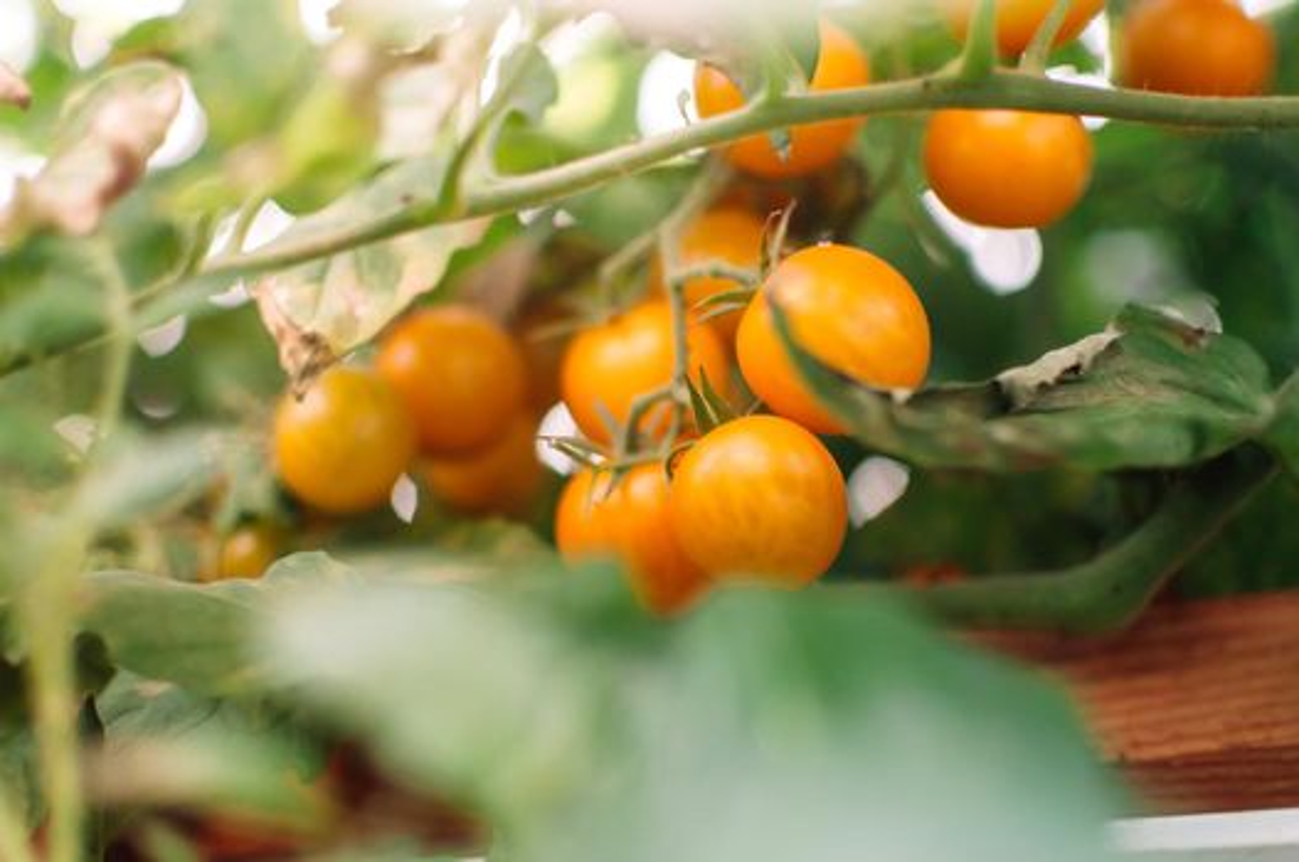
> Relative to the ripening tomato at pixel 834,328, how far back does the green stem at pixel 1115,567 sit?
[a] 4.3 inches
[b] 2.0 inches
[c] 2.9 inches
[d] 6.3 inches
c
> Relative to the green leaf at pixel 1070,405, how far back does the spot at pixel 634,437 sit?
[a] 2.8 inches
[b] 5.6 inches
a
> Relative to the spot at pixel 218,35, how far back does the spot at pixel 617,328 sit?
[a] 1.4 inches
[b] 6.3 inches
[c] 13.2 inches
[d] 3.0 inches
d
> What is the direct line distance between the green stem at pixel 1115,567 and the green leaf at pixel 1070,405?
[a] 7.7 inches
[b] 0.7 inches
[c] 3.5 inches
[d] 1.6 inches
c
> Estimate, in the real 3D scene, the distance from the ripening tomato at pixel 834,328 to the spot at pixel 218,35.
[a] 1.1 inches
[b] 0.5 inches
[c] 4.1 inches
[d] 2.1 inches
c
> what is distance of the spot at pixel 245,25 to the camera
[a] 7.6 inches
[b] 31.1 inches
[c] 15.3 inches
c
